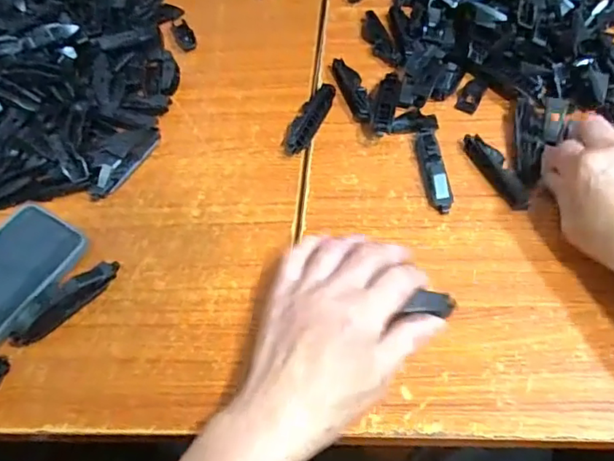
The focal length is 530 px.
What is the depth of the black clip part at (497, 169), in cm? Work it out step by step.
Opposite edges: (467, 134), (527, 208)
Physical size ≈ 7.7 cm
Apparent size = √((527 − 467)² + (208 − 134)²) = 95 px
Distance = focal length × physical size / apparent size = 530 × 7.7 / 95 = 43.0 cm
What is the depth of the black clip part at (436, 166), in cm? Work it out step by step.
Opposite edges: (422, 131), (444, 213)
Physical size ≈ 6.9 cm
Apparent size = √((444 − 422)² + (213 − 131)²) = 85 px
Distance = focal length × physical size / apparent size = 530 × 6.9 / 85 = 43.0 cm
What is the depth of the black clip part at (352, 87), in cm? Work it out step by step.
Opposite edges: (336, 58), (368, 122)
Physical size ≈ 6.6 cm
Apparent size = √((368 − 336)² + (122 − 58)²) = 72 px
Distance = focal length × physical size / apparent size = 530 × 6.6 / 72 = 48.6 cm
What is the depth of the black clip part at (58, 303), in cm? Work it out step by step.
Opposite edges: (11, 344), (116, 261)
Physical size ≈ 9.6 cm
Apparent size = √((116 − 11)² + (344 − 261)²) = 134 px
Distance = focal length × physical size / apparent size = 530 × 9.6 / 134 = 38.0 cm
